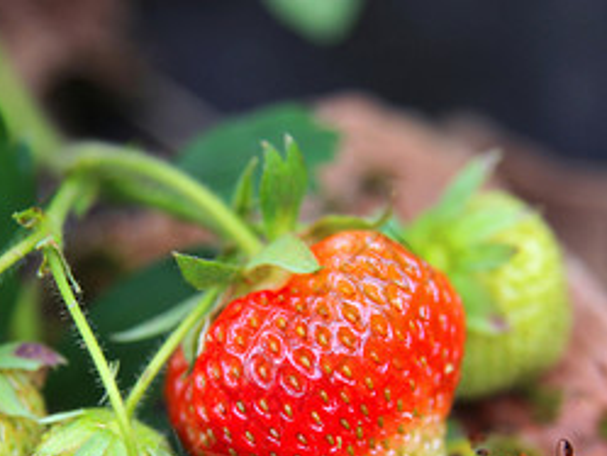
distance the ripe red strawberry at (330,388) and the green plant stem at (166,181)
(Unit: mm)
36 mm.
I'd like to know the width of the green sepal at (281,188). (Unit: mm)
5 mm.
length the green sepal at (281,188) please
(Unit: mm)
11 mm.
